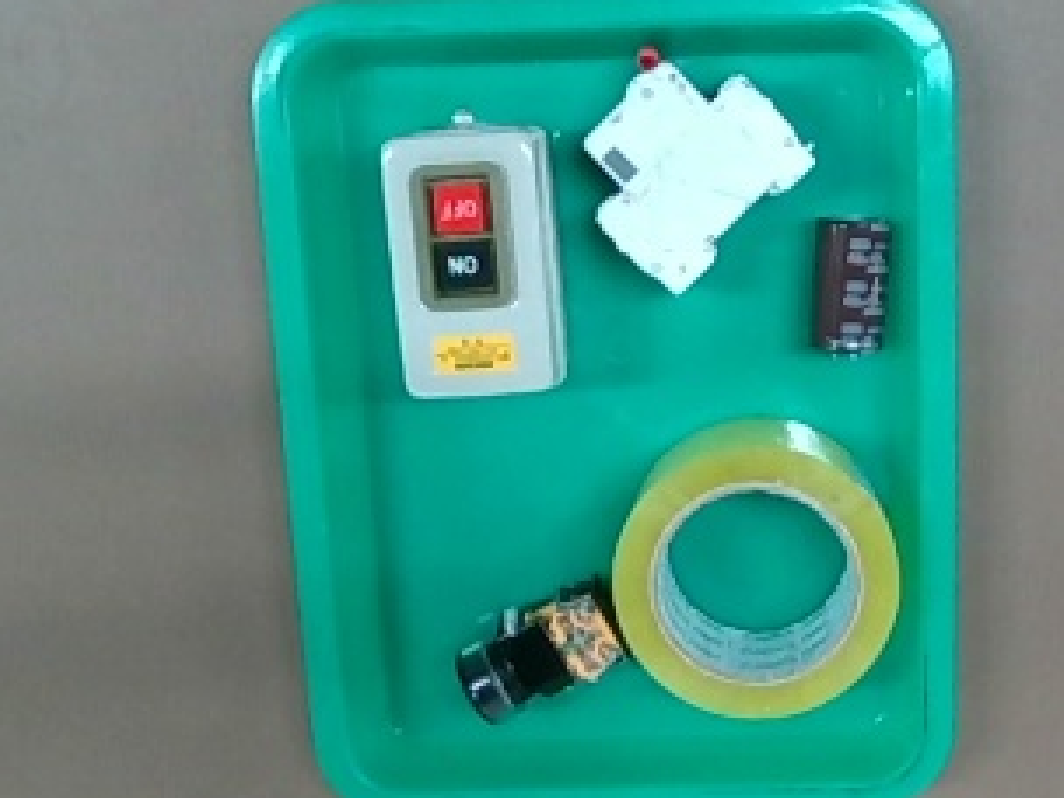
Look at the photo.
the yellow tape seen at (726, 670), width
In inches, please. approx. 4.3 in
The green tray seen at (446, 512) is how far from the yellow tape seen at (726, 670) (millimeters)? approx. 135 mm
